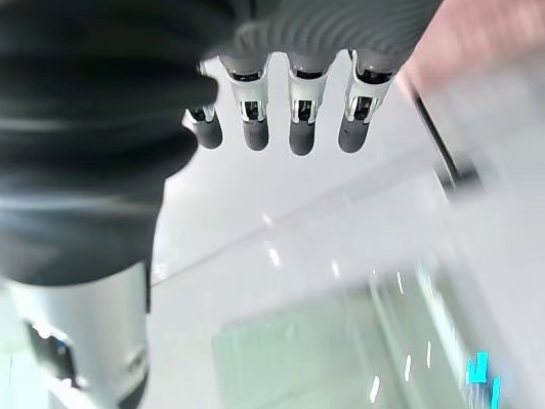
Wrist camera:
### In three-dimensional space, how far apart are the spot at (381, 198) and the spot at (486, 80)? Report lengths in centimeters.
29.7

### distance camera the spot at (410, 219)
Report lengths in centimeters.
66.8

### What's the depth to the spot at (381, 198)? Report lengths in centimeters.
72.1

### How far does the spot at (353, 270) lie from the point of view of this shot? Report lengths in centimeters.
71.7

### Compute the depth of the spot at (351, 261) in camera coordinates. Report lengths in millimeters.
725

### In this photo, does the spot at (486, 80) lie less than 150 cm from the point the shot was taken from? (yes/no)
yes

